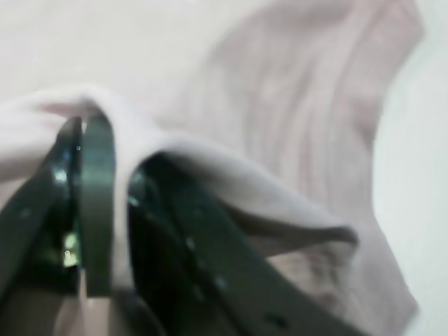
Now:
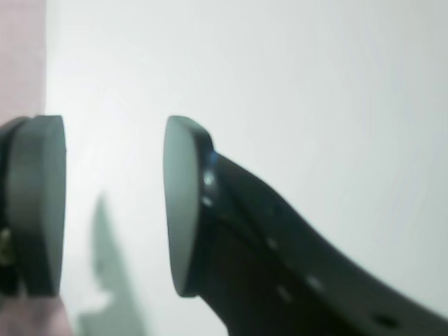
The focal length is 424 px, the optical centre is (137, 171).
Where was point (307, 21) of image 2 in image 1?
out of view
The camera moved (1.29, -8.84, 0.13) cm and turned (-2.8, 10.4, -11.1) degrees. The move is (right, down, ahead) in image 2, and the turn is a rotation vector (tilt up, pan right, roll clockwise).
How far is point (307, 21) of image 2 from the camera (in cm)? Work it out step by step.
Match in image 1: out of view, so can't triangulate
Depth ≈ 23.5 cm
